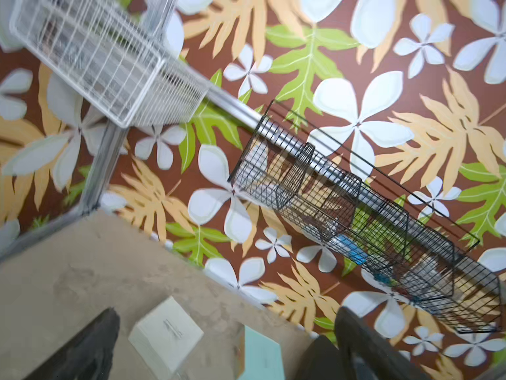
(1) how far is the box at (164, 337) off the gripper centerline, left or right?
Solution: left: 10.5 cm
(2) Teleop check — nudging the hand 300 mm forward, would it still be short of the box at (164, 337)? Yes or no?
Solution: no
